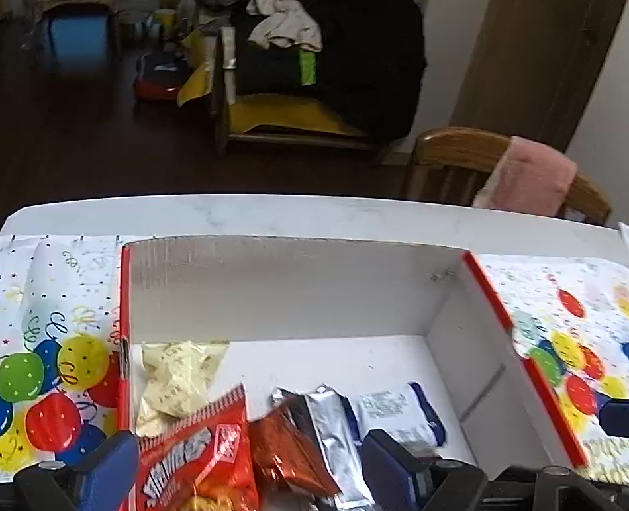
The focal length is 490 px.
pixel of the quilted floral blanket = No quilted floral blanket visible
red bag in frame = Yes
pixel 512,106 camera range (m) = 2.46
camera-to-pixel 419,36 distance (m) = 1.92
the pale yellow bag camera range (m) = 0.32
